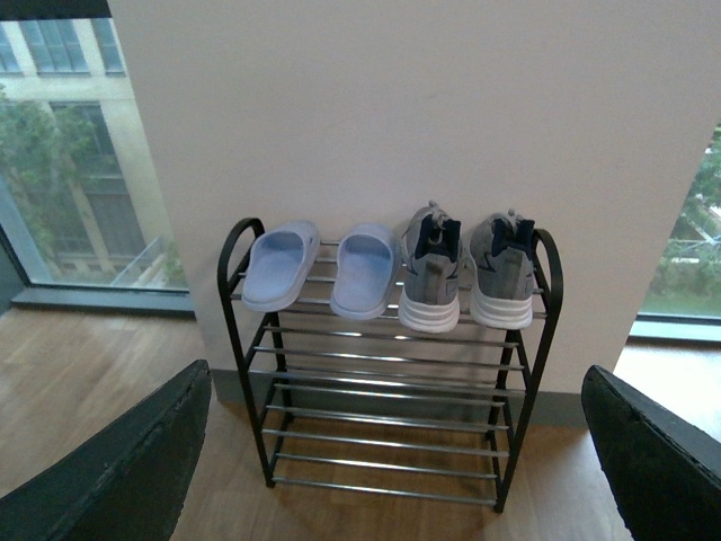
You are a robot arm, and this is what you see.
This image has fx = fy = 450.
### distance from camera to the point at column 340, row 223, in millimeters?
709

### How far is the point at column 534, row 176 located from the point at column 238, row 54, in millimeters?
456

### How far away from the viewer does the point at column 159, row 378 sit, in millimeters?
1356

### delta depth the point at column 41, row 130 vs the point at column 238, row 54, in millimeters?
632

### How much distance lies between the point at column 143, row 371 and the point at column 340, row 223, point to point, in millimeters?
1003

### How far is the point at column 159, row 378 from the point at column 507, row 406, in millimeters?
1013

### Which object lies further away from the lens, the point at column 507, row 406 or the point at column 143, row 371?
point at column 143, row 371

